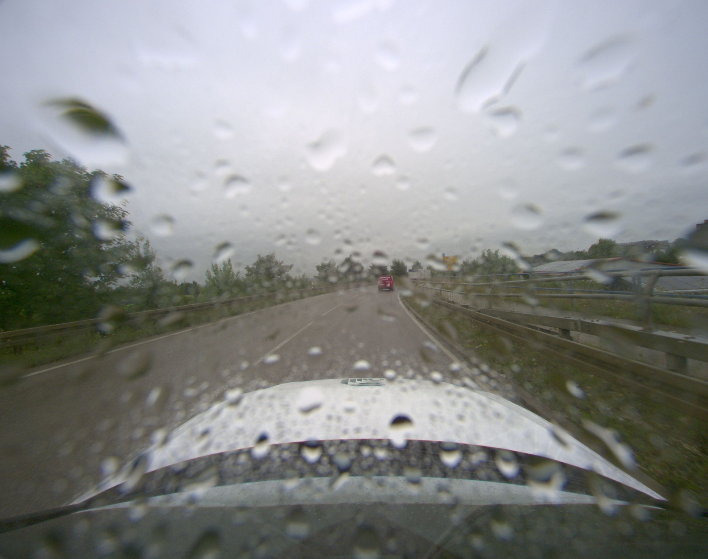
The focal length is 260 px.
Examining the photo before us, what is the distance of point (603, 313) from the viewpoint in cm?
711

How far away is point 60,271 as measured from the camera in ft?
31.7

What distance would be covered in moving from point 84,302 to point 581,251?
8417 cm

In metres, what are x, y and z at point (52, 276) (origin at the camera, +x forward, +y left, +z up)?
(7.91, 9.17, 0.04)

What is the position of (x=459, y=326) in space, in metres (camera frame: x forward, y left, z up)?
(6.79, -2.58, -1.23)

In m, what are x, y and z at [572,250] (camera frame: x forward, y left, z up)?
(66.99, -54.01, 6.72)

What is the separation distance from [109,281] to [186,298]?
8994mm

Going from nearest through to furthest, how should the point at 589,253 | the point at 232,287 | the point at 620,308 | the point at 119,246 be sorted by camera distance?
the point at 620,308 → the point at 119,246 → the point at 232,287 → the point at 589,253

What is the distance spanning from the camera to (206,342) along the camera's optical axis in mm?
6549

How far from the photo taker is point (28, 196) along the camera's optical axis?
7063mm

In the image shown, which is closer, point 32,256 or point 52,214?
point 32,256

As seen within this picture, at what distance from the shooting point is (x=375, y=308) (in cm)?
1365

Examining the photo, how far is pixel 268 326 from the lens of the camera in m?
8.71

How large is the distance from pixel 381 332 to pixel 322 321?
110 inches

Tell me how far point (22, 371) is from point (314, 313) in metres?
8.12

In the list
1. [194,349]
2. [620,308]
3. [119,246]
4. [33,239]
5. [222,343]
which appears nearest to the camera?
[194,349]

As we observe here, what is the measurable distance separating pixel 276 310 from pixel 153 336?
20.4 feet

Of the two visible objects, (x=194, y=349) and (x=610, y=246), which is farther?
(x=610, y=246)

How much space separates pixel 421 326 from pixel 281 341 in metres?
4.34

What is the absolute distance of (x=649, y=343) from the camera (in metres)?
2.53

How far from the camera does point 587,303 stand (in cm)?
766

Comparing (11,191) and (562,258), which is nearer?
(11,191)

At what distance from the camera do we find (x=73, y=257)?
333 inches
